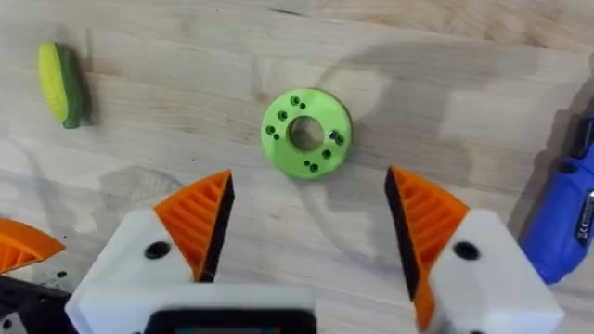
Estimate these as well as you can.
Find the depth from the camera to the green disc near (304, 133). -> The depth is 350 mm.
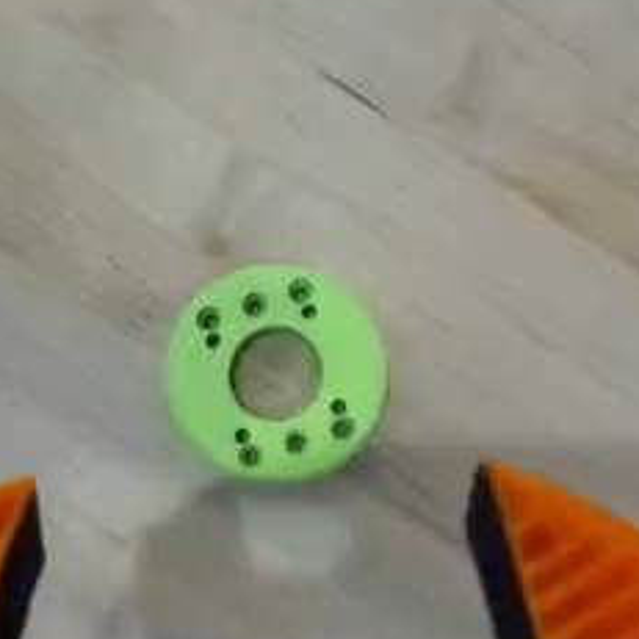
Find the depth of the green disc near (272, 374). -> The depth is 424 mm.
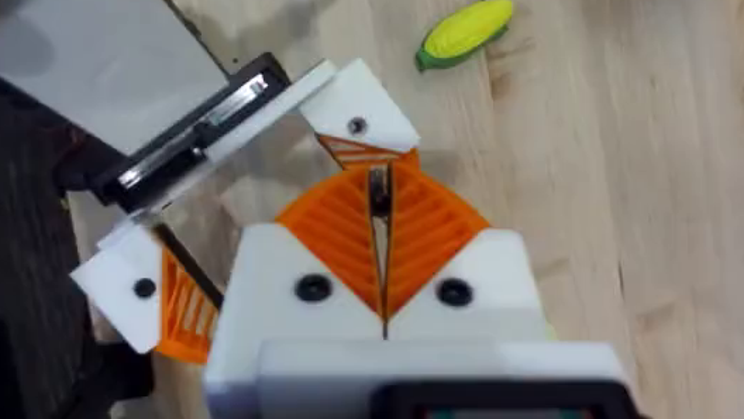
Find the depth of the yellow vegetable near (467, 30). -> The depth is 409 mm.
